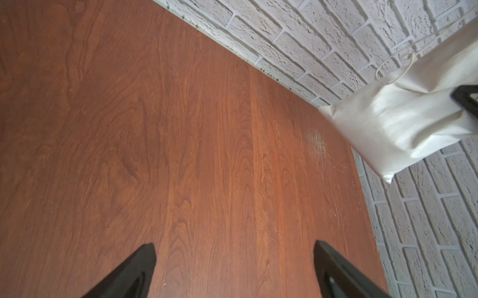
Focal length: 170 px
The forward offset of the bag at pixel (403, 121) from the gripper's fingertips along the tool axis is 204 mm.
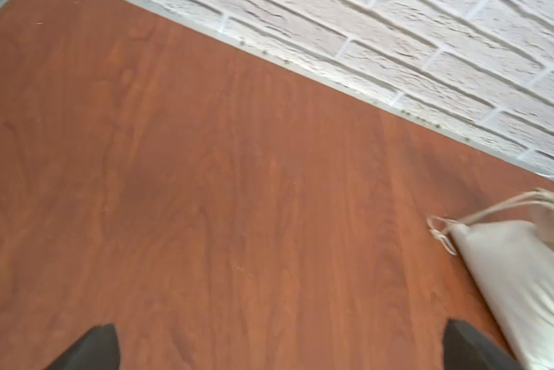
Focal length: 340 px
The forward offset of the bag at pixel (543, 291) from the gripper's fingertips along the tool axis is 207 mm.
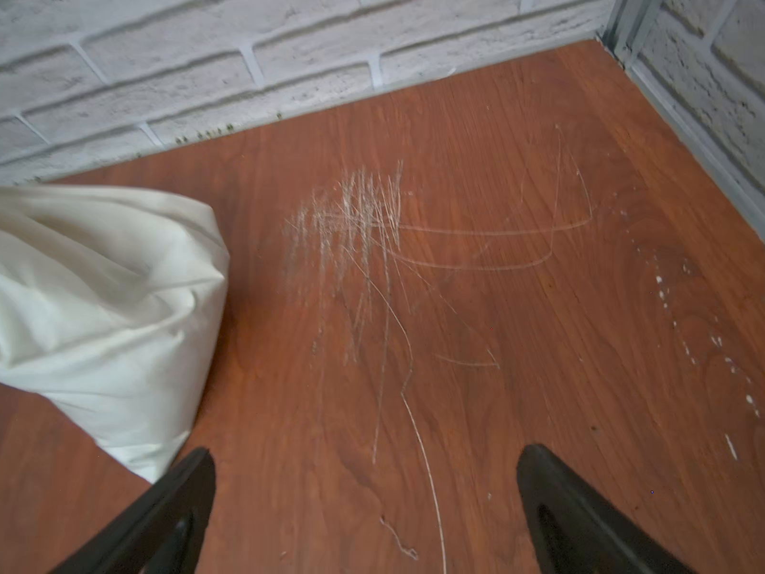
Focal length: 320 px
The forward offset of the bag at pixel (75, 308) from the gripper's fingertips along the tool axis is 94 mm.
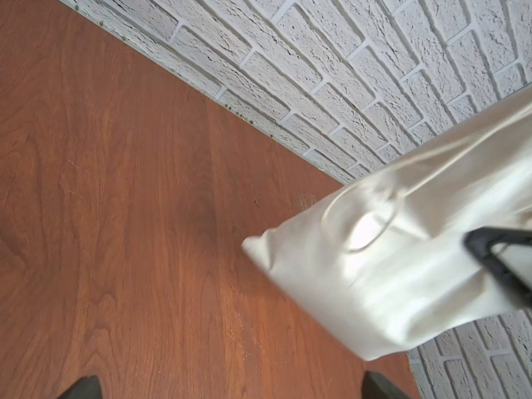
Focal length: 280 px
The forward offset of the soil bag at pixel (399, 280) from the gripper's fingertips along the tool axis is 120 mm.
